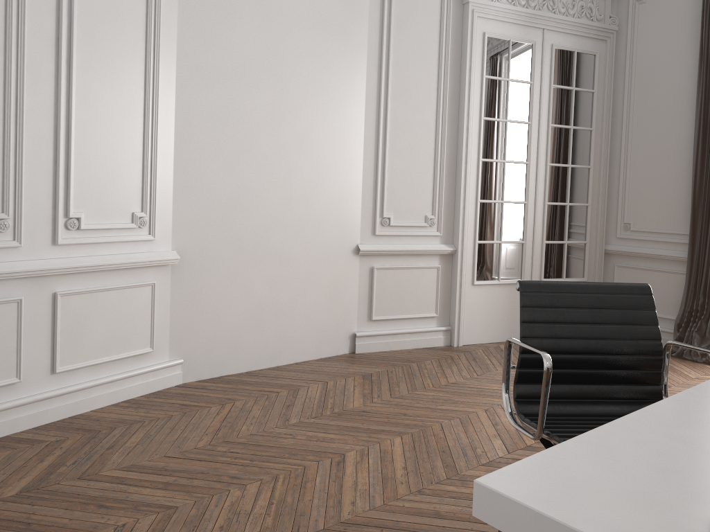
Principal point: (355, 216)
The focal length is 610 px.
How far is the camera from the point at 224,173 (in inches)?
151

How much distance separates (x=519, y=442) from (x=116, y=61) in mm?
2863

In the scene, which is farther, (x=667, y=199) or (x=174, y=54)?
(x=667, y=199)

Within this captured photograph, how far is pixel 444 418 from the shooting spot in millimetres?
3306

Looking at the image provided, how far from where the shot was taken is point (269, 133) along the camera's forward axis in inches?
159

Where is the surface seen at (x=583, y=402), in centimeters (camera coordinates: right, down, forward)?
(76, 62, 203)

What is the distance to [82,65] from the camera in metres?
3.11

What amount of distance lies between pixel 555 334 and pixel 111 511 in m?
1.71

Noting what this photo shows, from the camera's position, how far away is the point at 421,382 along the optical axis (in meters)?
3.93

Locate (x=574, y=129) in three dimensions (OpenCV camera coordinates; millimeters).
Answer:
(1908, -752, 5330)

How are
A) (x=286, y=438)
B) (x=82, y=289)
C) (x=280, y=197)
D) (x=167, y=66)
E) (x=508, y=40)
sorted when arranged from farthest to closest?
(x=508, y=40)
(x=280, y=197)
(x=167, y=66)
(x=82, y=289)
(x=286, y=438)

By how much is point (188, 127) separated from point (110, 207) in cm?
69

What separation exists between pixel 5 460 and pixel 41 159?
4.49 ft

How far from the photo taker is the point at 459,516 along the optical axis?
2.30 metres

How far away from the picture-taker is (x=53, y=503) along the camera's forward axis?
228cm

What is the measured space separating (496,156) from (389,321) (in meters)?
1.60

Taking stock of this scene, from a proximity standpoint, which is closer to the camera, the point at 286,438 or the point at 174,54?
the point at 286,438

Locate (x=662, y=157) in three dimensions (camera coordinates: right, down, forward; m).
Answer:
(2.62, -0.50, 5.21)

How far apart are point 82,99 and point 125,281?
1.00 m

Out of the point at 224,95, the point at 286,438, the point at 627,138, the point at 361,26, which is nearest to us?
the point at 286,438

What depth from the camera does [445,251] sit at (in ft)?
15.9

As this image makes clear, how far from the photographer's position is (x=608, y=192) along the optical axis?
5.58 metres

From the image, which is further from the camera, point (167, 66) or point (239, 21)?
point (239, 21)
